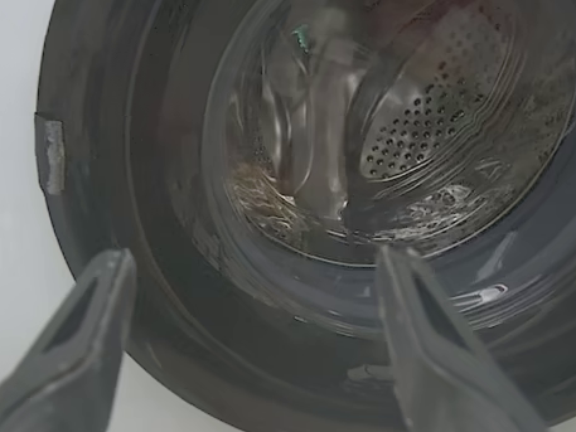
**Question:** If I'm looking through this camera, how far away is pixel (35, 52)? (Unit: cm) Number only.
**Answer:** 37.7

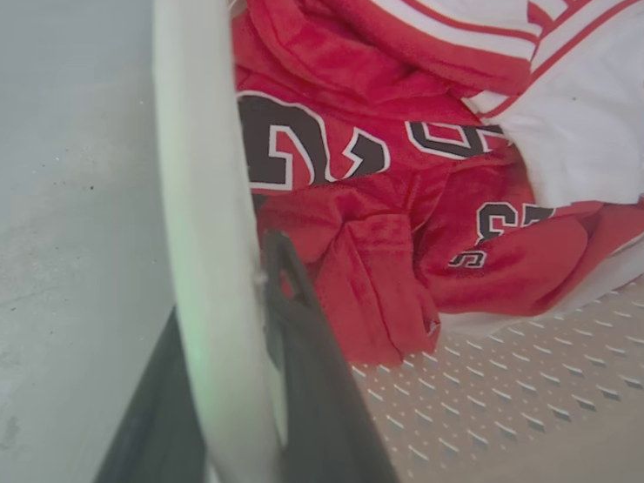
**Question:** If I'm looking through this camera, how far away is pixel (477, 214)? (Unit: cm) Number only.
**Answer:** 23.6

